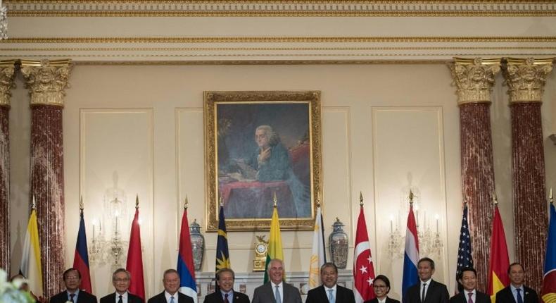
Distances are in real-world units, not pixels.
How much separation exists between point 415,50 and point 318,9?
4.91 ft

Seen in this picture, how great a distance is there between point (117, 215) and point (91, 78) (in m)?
2.01

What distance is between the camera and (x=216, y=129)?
13.6 meters

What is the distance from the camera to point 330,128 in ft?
45.3

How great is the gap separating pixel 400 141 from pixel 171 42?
3.55 metres

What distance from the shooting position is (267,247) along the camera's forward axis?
1334cm

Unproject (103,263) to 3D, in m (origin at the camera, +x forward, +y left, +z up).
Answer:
(13.29, 2.39, -1.53)

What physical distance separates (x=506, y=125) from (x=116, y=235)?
577 cm

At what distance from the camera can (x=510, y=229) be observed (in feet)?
44.9

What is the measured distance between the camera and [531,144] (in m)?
13.6

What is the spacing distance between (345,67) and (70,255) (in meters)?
4.71

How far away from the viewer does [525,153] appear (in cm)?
1357

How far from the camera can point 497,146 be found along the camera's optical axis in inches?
549

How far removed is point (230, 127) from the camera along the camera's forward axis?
45.0ft

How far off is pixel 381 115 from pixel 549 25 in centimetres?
273

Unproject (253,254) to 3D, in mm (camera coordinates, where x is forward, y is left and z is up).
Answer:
(13406, 346, -1429)

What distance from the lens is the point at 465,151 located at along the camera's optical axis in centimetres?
1361

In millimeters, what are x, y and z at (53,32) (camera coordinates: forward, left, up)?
(13500, 3130, 1656)
